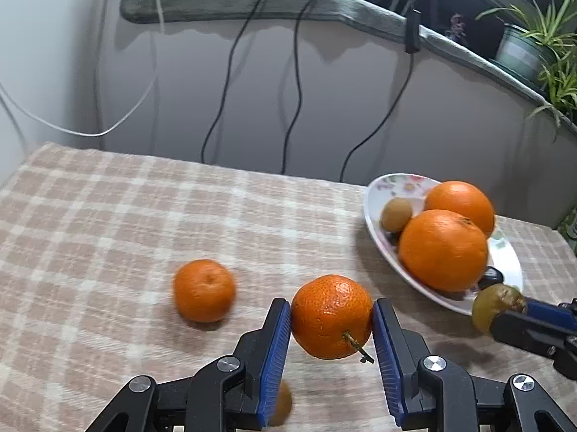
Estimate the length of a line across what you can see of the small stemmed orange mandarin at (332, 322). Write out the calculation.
Real size ≈ 3.6 cm
Opposite edges: (332, 274), (332, 360)
Apparent size = 360 - 274 = 86 px
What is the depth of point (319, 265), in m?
0.233
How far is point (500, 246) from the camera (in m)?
0.291
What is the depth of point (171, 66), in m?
0.341
